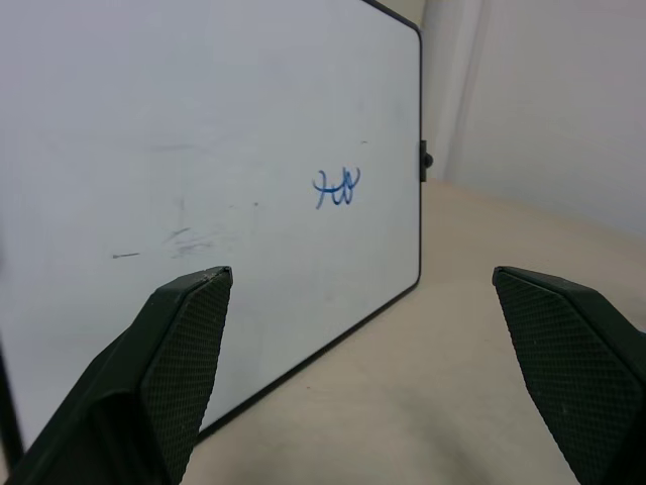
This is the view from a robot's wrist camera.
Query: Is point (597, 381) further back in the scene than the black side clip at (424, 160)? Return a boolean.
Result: False
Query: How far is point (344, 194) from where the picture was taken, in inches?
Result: Point (344, 194) sits about 9.3 inches away.
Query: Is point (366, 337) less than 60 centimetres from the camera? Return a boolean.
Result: True
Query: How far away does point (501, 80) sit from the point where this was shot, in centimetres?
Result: It's 83.3 centimetres away.
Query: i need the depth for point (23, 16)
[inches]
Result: 4.1 inches from the camera.
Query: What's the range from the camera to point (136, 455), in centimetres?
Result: It's 6.2 centimetres away.
